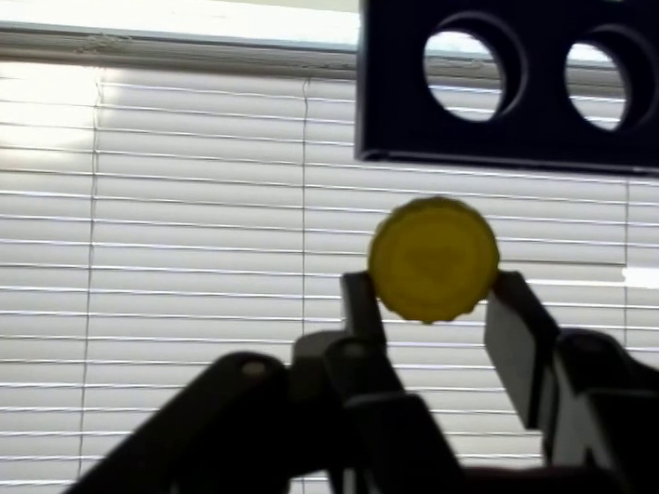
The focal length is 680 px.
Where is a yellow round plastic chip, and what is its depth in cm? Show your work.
Location: (435, 252)
Edge pixels: (373, 283), (494, 236)
Apparent span = √((494 - 373)² + (283 - 236)²) = 130 px
True span ≈ 3.0 cm
Distance = focal length · true span / apparent span = 680 · 3.0 / 130 = 15.7 cm
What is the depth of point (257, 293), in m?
0.629
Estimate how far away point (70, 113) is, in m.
0.614
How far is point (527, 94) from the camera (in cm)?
16.1
